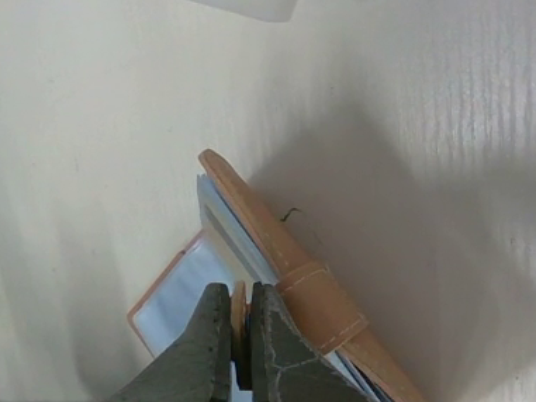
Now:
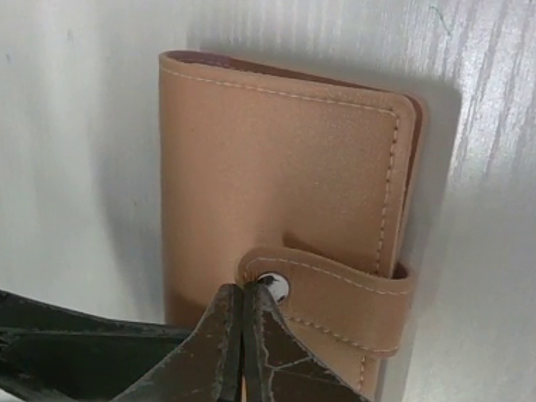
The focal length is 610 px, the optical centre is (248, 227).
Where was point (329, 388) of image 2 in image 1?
on the gripper
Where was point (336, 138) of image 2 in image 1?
hidden
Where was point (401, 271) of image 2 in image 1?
hidden
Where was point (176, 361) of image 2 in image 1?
on the gripper
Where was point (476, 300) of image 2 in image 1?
out of view
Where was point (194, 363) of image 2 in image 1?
on the gripper
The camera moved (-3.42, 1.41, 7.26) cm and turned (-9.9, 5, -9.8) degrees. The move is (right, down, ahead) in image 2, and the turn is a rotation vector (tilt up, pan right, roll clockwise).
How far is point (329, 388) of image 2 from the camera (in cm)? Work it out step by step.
Same point in image 1: it moves with the camera, so can't triangulate
Estimated depth ≈ 8.4 cm
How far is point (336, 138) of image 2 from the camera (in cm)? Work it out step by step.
Same point in image 1: hidden, so can't triangulate
Estimated depth ≈ 13.8 cm
